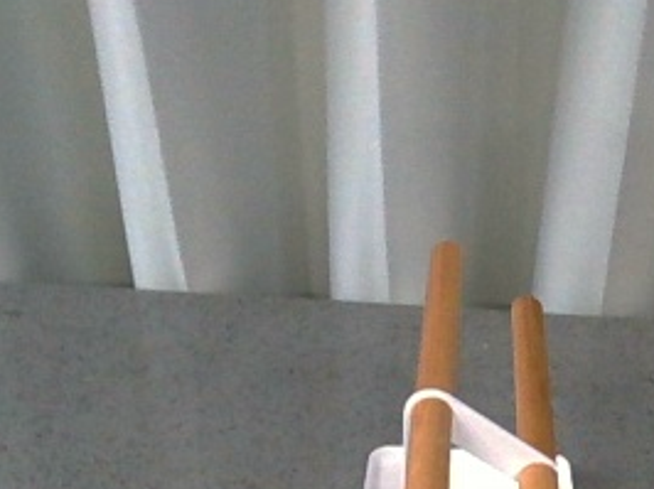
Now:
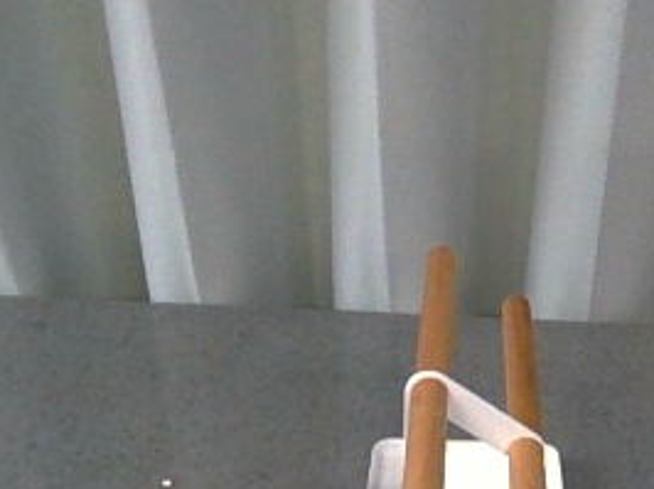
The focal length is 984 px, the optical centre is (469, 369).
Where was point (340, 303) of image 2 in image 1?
[337, 292]
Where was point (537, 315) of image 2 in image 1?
[547, 311]
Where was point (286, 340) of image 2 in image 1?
[278, 333]
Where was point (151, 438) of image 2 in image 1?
[130, 442]
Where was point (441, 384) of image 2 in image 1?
[445, 405]
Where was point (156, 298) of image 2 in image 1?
[140, 285]
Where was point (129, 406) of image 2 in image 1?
[107, 405]
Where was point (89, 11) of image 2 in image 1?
out of view
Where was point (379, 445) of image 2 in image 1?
[376, 453]
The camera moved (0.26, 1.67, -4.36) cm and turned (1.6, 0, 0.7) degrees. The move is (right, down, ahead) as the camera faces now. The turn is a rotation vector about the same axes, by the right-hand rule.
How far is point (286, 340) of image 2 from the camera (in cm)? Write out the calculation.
Match in image 1: (278, 333)
Lens distortion: small
With the camera's turn undone = (278, 333) rotated by (-1.6, 0, -0.7) degrees = (278, 363)
Disparity in y = 363 − 340 = 23 px
Pixels from centre = 363 − 369 = -6 px
Depth = (focal length × move down − pixels from centre × move ahead) / disparity = (984 × 1.67 − (-6) × (-4.36)) / 23 = (1643.28 − 26.16) / 23 = 1617.12 / 23 = 70.3 cm
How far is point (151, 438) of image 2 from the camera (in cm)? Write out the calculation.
Match in image 1: (130, 442)
Lens distortion: small
With the camera's turn undone = (130, 442) rotated by (-1.6, 0, -0.7) degrees = (130, 474)
Disparity in y = 474 − 438 = 36 px
Pixels from centre = 474 − 369 = 105 px
Depth = (focal length × move down − pixels from centre × move ahead) / disparity = (984 × 1.67 − 105 × (-4.36)) / 36 = (1643.28 − (-457.8)) / 36 = 2101.08 / 36 = 58.4 cm
